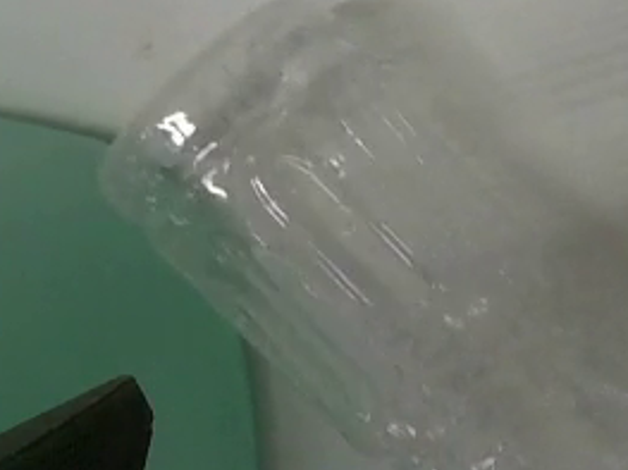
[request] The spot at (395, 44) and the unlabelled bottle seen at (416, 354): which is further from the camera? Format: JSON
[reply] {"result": "unlabelled bottle seen at (416, 354)"}
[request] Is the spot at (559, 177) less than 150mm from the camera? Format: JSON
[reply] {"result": false}
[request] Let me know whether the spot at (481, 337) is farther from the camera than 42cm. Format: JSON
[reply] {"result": false}
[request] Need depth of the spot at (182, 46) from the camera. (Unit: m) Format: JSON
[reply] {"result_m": 0.253}
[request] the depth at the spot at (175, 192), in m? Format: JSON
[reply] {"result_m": 0.263}
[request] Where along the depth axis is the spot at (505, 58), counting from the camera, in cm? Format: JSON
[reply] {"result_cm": 21.4}
